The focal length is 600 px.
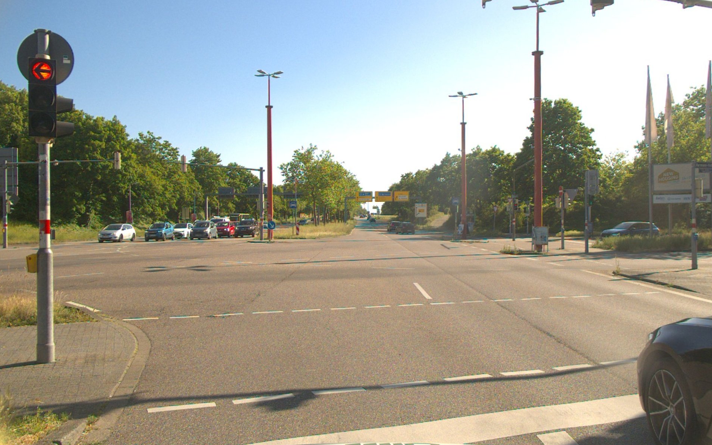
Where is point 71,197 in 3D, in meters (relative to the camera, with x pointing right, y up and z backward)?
(-29.52, 2.44, -62.63)

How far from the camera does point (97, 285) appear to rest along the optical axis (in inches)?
570

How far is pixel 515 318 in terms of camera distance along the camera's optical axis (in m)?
9.93

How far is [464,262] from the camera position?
72.8 ft

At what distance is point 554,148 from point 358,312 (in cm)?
5934

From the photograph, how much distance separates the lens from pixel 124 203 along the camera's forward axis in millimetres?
73106

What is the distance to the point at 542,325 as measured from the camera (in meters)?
9.22

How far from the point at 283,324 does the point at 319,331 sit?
804 millimetres

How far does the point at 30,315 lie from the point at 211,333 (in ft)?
10.4

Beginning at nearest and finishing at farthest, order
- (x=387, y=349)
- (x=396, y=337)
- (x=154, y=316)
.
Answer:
(x=387, y=349)
(x=396, y=337)
(x=154, y=316)

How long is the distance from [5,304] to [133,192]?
67.9 metres

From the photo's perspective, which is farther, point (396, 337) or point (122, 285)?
point (122, 285)

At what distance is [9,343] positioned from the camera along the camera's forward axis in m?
7.72

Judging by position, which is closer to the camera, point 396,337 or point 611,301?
point 396,337

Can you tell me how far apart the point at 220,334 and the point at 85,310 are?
2.90 m

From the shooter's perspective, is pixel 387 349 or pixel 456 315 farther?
pixel 456 315

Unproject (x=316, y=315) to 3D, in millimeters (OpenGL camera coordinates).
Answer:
(-670, -1489, -10141)

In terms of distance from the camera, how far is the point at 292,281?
50.6 ft

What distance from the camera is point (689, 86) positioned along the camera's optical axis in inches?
1530

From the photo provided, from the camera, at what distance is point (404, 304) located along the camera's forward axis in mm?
11526

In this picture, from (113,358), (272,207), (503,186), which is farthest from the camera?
(503,186)

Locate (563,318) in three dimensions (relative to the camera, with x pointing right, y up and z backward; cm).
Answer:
(344, -151, -995)

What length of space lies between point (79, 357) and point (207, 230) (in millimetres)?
44880
